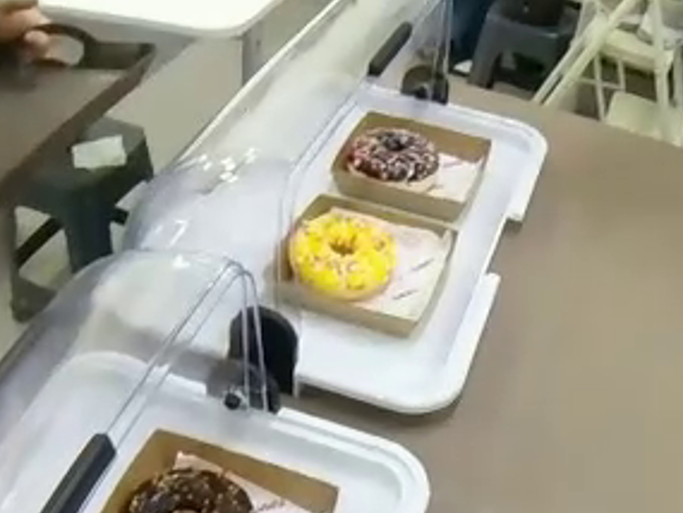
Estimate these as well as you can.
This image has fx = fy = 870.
From where the picture was taken, the table near column 564, row 425 is about 67.4 cm away.
From where the picture was taken, point column 245, row 408 is about 62.2 cm away.
From where the picture was taken, point column 530, row 13 is about 238.5 cm away.
From where the picture was taken, point column 439, row 382 is about 67.7 cm away.
From where the picture was taken, point column 451, row 485 is about 62.5 cm away.
